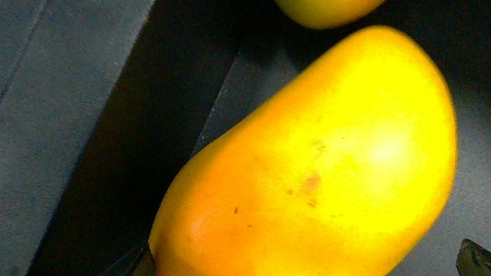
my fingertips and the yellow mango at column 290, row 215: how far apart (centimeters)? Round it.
2 centimeters
